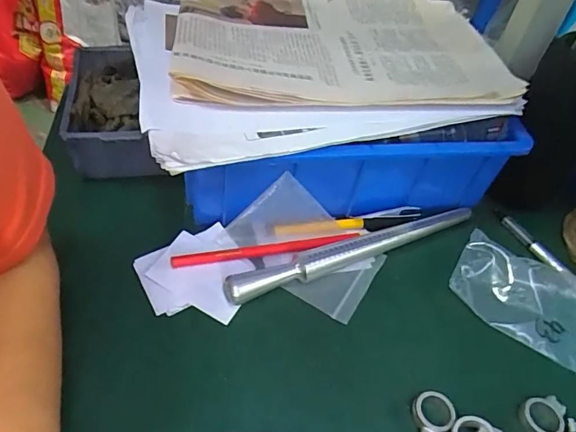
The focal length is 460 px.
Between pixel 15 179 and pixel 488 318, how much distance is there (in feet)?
1.105

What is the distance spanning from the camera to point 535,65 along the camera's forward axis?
1.317ft

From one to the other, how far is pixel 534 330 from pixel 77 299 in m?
0.341

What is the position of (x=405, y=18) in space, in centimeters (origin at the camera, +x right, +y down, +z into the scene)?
(11.7, -19.7, 46.0)

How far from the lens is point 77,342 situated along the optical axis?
31.1cm

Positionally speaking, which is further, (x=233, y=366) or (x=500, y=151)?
(x=500, y=151)

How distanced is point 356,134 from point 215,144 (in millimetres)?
106

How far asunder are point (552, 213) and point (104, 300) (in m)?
0.418

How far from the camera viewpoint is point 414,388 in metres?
0.318

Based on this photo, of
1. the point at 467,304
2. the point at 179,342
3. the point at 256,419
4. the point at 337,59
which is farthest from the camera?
the point at 337,59

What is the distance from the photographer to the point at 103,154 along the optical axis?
0.386 m

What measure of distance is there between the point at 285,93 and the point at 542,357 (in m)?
0.277

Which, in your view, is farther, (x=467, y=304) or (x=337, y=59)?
(x=337, y=59)

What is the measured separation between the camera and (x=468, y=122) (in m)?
0.372

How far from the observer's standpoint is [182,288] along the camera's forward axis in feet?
1.123

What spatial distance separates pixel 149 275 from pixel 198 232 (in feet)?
0.180

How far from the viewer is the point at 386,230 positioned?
39.2cm

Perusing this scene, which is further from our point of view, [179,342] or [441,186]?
[441,186]

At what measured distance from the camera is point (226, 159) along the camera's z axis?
31.7cm

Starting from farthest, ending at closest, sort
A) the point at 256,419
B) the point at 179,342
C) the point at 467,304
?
the point at 467,304 → the point at 179,342 → the point at 256,419

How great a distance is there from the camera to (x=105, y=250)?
36.1 centimetres

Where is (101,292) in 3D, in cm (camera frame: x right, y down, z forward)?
(-14.0, 5.7, 33.7)

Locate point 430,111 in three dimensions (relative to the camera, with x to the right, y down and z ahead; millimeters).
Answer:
(112, -82, 367)
